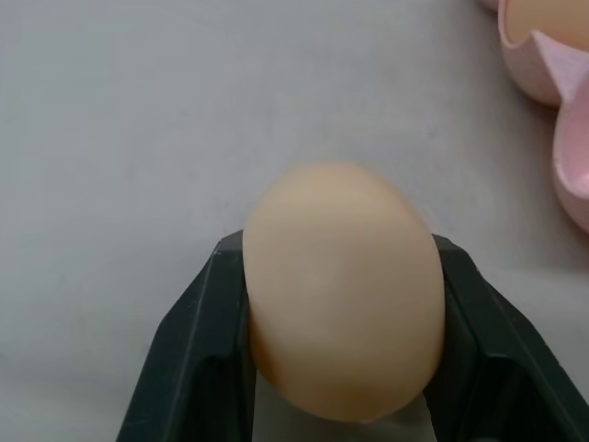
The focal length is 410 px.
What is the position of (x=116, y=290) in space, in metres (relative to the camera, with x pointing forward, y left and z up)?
(0.095, 0.041, -0.016)

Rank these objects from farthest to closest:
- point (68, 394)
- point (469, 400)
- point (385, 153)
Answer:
point (385, 153), point (68, 394), point (469, 400)

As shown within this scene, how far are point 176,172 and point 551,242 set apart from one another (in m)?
0.100

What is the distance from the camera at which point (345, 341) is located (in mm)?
64

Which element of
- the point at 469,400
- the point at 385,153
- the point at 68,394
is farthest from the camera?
the point at 385,153

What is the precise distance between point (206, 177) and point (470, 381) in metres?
0.080

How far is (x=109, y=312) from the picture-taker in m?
0.092

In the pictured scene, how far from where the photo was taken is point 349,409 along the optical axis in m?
0.067

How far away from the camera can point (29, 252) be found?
100mm

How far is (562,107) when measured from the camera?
95 millimetres

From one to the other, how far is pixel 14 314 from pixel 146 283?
32mm

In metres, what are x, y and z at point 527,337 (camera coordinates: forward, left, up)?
(0.064, -0.036, -0.018)

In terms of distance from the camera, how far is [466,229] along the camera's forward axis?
4.05 inches

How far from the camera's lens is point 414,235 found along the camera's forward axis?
0.072m

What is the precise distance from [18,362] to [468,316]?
0.303 ft

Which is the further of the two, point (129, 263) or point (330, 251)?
point (129, 263)

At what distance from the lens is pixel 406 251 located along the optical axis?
0.069 meters

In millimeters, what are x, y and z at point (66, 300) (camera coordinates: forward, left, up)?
(95, 53, -18)

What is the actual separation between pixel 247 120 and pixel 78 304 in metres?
0.067

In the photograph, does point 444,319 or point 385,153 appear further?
point 385,153

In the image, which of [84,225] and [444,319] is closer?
[444,319]

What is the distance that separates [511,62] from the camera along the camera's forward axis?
4.49 inches

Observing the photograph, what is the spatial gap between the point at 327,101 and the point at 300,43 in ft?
0.090
